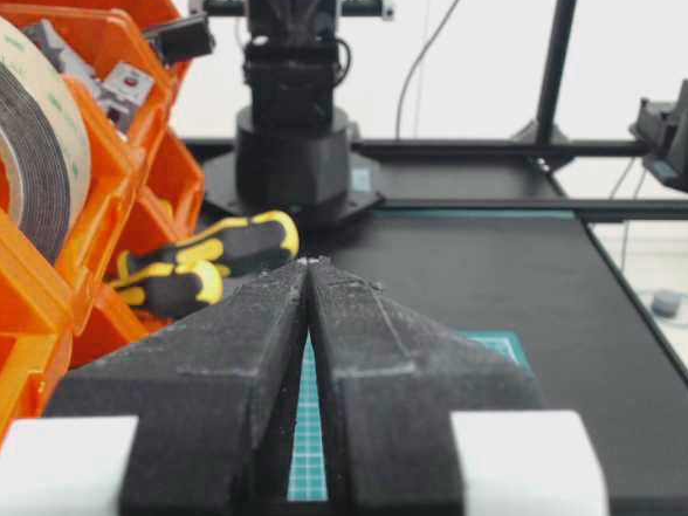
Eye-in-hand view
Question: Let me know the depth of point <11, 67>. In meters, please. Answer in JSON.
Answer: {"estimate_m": 0.221}

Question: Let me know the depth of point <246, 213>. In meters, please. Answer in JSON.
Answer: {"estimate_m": 0.758}

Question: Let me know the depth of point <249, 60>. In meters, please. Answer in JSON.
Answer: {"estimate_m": 0.734}

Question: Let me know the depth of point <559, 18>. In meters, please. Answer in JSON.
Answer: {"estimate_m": 0.855}

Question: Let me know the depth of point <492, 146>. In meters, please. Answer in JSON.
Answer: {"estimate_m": 0.935}

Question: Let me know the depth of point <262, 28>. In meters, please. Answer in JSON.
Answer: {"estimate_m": 0.688}

